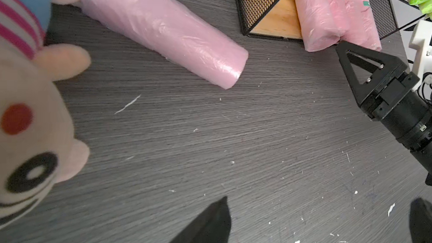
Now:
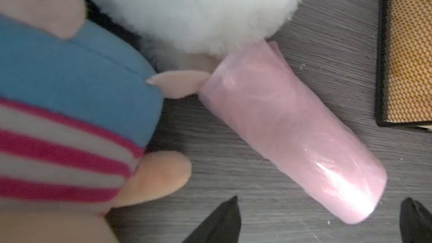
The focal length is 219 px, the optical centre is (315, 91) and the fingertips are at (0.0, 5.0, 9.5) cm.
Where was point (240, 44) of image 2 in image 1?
out of view
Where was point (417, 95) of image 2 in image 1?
[269, 14]
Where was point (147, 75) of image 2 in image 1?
out of view
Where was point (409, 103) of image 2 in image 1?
[264, 18]
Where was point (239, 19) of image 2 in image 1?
out of view
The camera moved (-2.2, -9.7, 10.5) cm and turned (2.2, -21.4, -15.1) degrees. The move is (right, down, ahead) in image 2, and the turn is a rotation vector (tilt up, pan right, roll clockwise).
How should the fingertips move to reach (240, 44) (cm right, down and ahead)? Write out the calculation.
In image 1: out of view, so can't triangulate
Depth ≈ 11.4 cm
Right of the camera = (x - centre x) * depth / focal length = (240 - 315) * 11.4 / 219 = -3.9 cm
Down from the camera = (y - centre y) * depth / focal length = (44 - 91) * 11.4 / 219 = -2.4 cm
From the fingertips = (right, down, depth) - fingertips = (-3.9, -2.4, 11.4) - (0.0, 5.0, 9.5) = (-3.9, -7.4, 1.9) cm
Between the fingers? no
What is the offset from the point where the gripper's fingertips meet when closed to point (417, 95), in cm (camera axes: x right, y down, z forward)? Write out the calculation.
In image 1: (269, 14)
Lens distortion: small, but non-square pixels can throw off triangulation
Depth ≈ 21.6 cm
Right of the camera = (x - centre x) * depth / focal length = (417 - 315) * 21.6 / 219 = 10.1 cm
Down from the camera = (y - centre y) * depth / focal length = (95 - 91) * 21.6 / 219 = 0.4 cm
From the fingertips = (right, down, depth) - fingertips = (10.1, 0.4, 21.6) - (0.0, 5.0, 9.5) = (10.1, -4.6, 12.1) cm
Between the fingers? no
